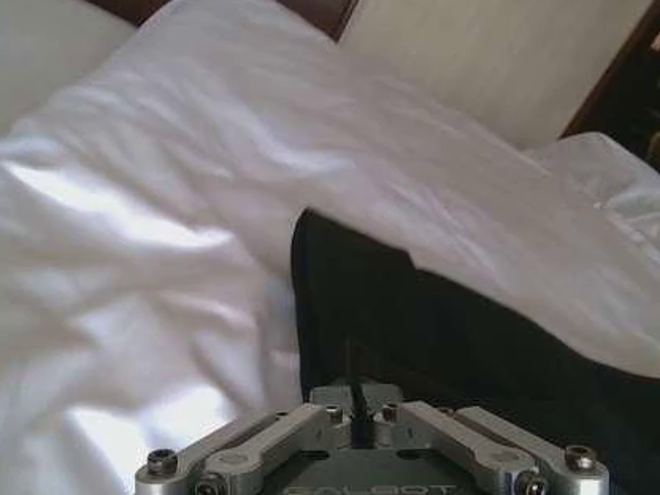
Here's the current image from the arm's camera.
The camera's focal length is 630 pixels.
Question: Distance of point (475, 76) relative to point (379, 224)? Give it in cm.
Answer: About 332.1 centimeters.

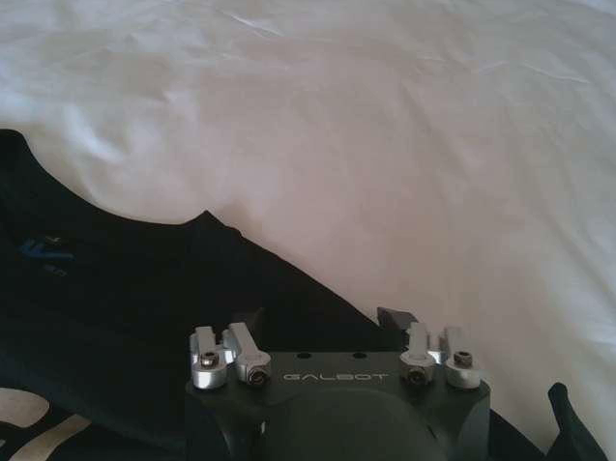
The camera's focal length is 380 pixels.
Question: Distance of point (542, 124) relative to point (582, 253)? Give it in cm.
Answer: About 16.0 centimeters.

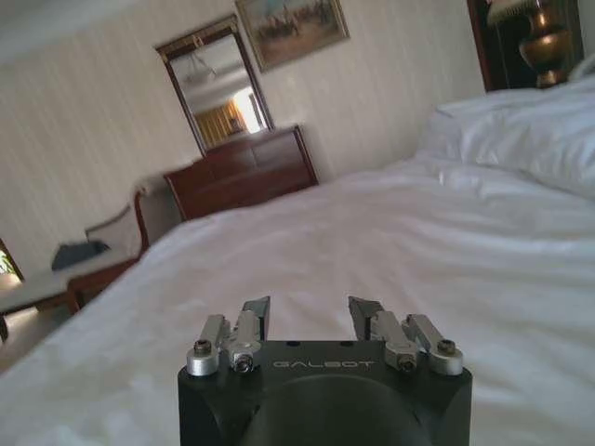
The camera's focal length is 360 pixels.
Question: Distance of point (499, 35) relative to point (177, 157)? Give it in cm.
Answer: About 281.8 centimeters.

